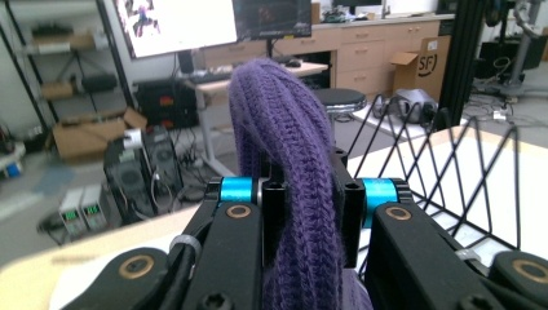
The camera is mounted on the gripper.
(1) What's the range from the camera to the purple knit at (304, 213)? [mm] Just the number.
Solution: 81
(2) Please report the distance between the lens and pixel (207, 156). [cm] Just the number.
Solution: 189.2
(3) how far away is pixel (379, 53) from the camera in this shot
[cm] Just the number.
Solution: 290.1
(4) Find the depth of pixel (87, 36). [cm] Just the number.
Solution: 240.5
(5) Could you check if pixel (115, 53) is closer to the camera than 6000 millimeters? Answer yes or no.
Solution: Yes.
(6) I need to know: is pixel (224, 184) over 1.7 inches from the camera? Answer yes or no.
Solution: Yes.
